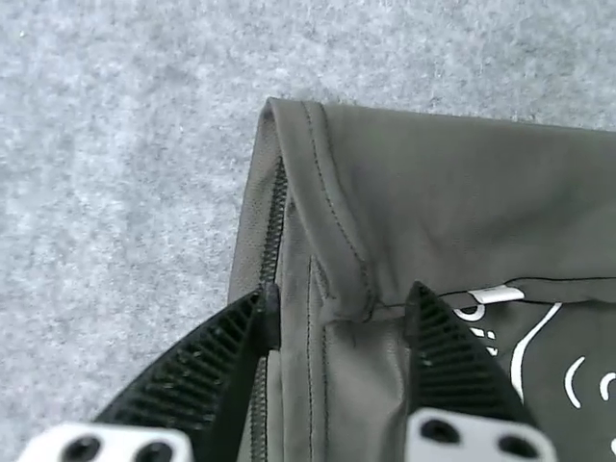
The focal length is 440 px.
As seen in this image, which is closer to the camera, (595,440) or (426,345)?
(426,345)

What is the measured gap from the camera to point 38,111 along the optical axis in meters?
0.17

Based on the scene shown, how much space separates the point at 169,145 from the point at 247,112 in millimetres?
33

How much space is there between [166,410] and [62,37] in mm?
154

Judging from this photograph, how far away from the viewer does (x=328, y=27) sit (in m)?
0.17

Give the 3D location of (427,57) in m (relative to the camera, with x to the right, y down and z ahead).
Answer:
(0.051, -0.066, 0.172)

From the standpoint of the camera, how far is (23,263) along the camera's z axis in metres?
0.17

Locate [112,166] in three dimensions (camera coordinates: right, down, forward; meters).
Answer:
(-0.072, -0.023, 0.170)

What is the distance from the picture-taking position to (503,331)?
0.512 ft

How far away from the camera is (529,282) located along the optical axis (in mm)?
152

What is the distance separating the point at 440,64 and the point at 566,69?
0.05m

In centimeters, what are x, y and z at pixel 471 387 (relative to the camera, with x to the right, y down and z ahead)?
(3.5, 3.2, 8.7)

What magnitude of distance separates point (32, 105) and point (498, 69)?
0.599 ft

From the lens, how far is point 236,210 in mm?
171

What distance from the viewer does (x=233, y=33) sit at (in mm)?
171

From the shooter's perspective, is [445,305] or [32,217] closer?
[445,305]

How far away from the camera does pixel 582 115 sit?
0.562ft

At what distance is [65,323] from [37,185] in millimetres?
55

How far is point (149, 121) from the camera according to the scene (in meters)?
0.17

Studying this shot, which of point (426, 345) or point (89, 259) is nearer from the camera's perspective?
point (426, 345)

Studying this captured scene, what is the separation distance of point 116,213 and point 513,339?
0.15 metres
